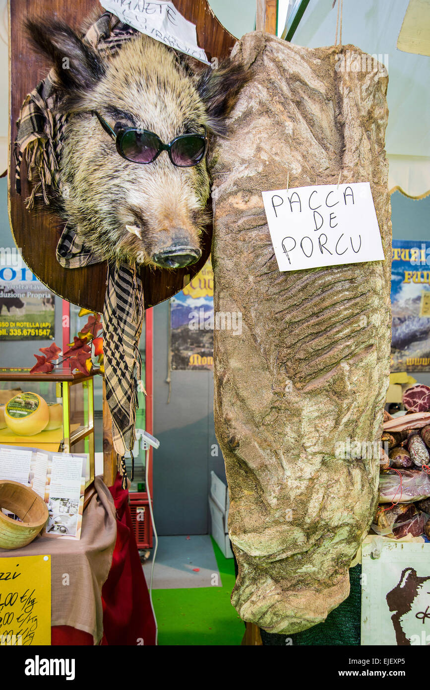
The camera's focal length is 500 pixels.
(1) Does the white paper note near (322,225) stretch wider than 30 centimetres?
Solution: no
(2) Compute the depth of the checkered scarf near (76,253) in camera coordinates. Answer in cm. Round it. Answer in a sentence.
Solution: The checkered scarf near (76,253) sits about 87 centimetres away.
(3) What's the overall length of the dark sunglasses near (153,145), in cm? Round it. Answer in a sentence.
Solution: My estimate is 18 centimetres.
